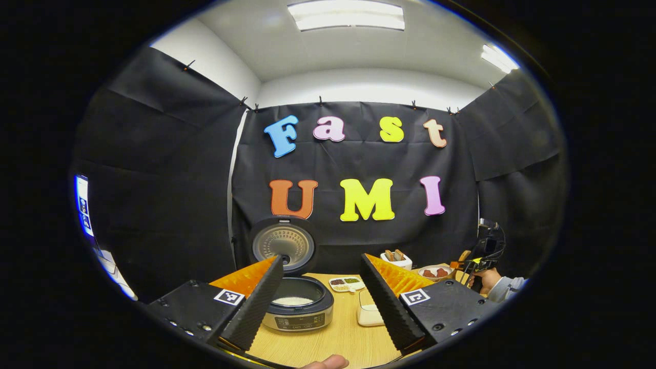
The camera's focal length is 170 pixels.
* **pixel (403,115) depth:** 41.4 inches.
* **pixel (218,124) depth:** 33.3 inches.
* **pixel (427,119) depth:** 39.1 inches.
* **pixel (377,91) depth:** 47.1 inches.
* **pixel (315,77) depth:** 56.8 inches.
